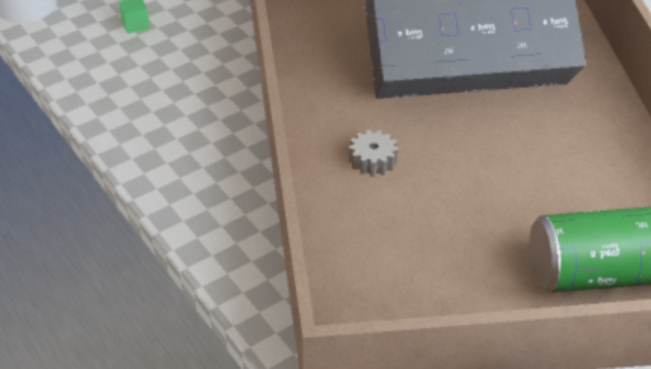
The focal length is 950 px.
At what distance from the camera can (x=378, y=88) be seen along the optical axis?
100.0cm

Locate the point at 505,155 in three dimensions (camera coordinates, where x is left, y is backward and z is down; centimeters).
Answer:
(-17.7, -96.4, -2.9)

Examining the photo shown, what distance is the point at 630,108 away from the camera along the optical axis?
3.342 feet

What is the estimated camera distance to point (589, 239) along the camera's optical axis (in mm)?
801

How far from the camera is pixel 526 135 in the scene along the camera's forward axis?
986 mm

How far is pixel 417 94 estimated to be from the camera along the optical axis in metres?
1.02

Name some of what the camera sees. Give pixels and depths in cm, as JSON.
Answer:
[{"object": "cube", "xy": [133, 14], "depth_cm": 109.1}, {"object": "box", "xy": [472, 14], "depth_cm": 99.4}, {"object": "gear", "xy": [373, 153], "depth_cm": 93.4}]

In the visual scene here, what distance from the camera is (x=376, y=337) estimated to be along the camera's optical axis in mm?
722

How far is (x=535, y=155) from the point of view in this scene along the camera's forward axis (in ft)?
3.17

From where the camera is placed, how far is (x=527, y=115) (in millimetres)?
1007
